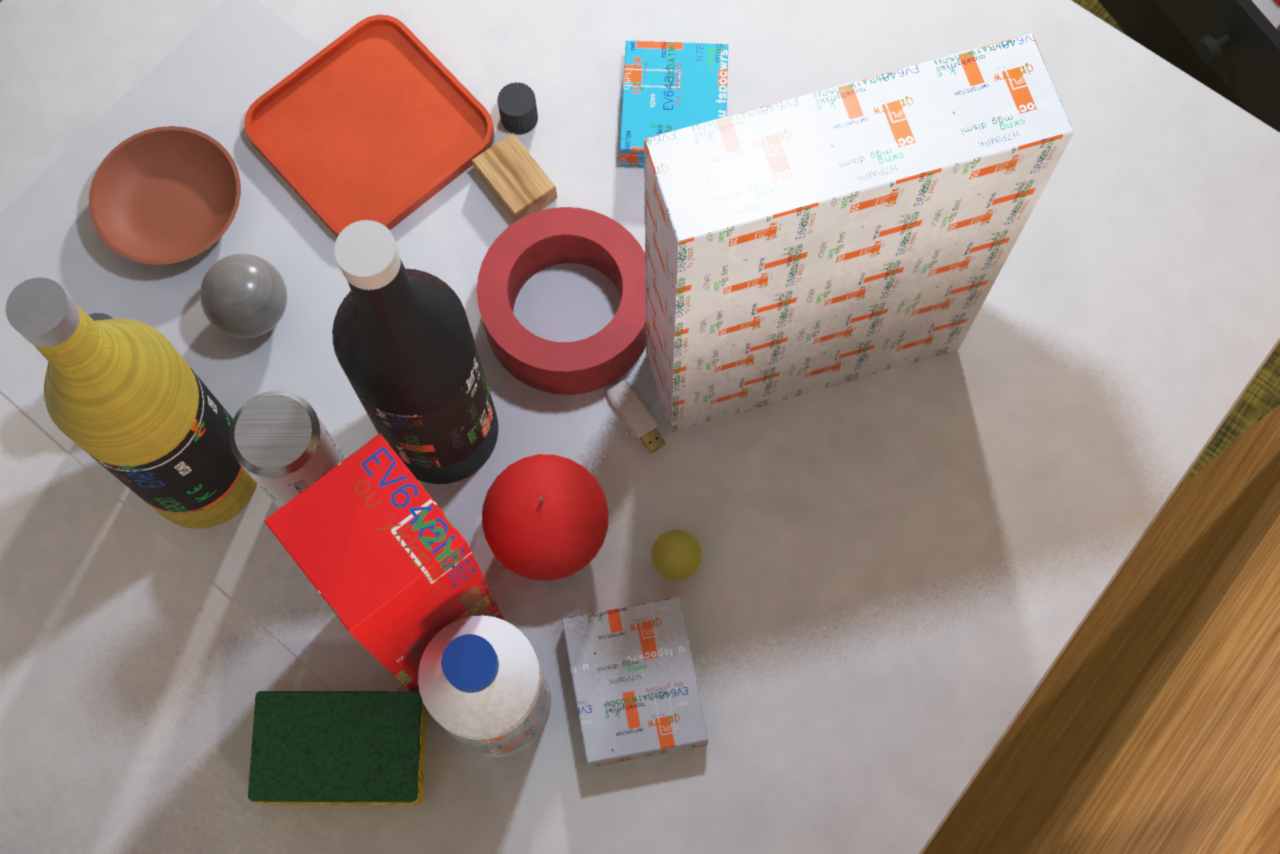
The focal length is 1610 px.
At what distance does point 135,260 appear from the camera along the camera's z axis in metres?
1.089

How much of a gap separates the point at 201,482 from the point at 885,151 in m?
0.464

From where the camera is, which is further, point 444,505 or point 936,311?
point 444,505

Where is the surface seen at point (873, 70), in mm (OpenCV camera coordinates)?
(167, -256, 1153)

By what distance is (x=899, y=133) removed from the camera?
0.790m

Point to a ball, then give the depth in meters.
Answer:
(676,555), 1.015 meters

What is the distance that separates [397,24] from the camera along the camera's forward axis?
1153 millimetres

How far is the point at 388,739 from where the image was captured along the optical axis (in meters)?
0.983

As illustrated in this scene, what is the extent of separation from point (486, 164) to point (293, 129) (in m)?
0.145

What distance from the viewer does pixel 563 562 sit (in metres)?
0.991

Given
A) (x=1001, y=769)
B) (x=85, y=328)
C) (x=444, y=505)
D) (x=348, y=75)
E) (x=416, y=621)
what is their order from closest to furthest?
(x=85, y=328), (x=416, y=621), (x=444, y=505), (x=348, y=75), (x=1001, y=769)

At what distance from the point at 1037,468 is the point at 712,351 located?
0.263 m

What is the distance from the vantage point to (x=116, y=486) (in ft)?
3.493

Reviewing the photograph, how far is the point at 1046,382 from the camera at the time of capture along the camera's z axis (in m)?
1.082

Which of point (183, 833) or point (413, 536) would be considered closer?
point (413, 536)

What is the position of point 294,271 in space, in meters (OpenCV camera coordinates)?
(-0.238, -0.107, 1.109)

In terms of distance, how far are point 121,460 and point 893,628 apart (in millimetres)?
485

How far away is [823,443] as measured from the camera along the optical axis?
1.071 metres
